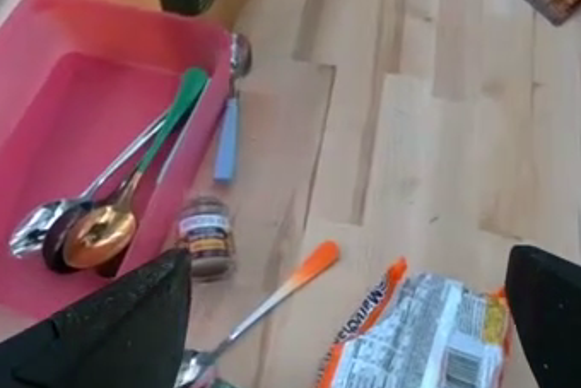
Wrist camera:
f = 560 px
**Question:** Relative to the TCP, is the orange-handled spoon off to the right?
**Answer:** No

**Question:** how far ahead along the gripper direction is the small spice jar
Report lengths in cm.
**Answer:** 24.7 cm

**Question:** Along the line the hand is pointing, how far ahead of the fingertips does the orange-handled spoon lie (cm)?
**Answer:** 24.1 cm

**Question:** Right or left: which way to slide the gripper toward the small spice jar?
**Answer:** Left

